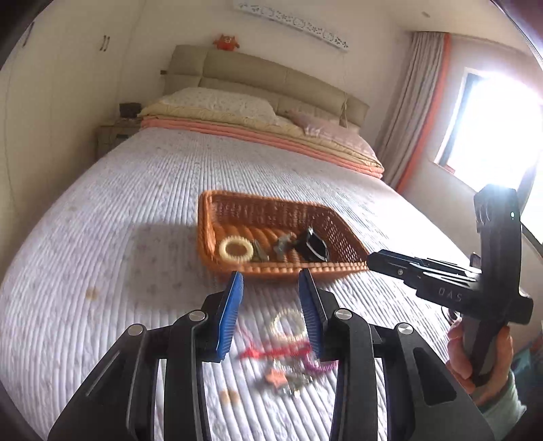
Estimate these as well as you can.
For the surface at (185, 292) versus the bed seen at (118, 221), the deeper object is the bed seen at (118, 221).
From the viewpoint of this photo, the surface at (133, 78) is 1186mm away.
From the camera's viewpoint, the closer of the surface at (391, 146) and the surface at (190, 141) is the surface at (190, 141).
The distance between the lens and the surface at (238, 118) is 1050mm.
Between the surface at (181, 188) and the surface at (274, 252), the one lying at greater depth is the surface at (181, 188).
